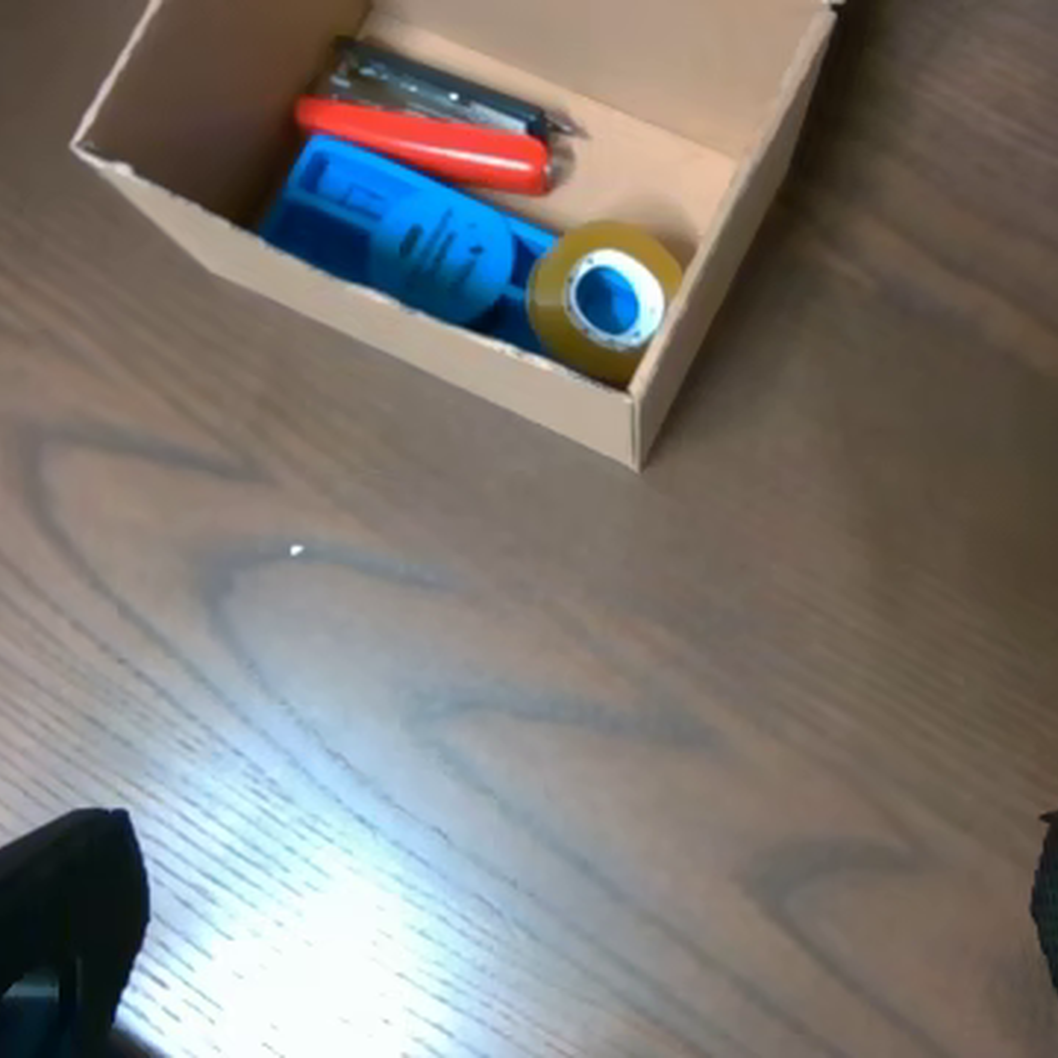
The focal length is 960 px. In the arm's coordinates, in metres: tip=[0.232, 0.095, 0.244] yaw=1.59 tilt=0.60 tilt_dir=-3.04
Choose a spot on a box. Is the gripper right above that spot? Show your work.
Box: pixel (677, 74)
Where the gripper would land: (622, 740)
Offset right in the image: about 0.020 m
Offset up in the image: about 0.233 m
Image right, in the arm's axes = (cos(yaw), sin(yaw)) = (cos(1.59), sin(1.59)) = (-0.019, 1.000)
Image up, in the arm's axes = (-sin(yaw), cos(yaw)) = (-1.000, -0.019)
Move = offset right * image right + offset up * image up = 0.020 * (-0.019, 1.000) + 0.233 * (-1.000, -0.019) = (-0.233, 0.016) m
Target = tip + move = (0.232, 0.095) + (-0.233, 0.016) = (-0.001, 0.111) m
Length of the move = sqrt((-0.233)^2 + 0.016^2) = 0.234 m
Lined up (within 0.02 m)? 0.234 >= 0.02, so no
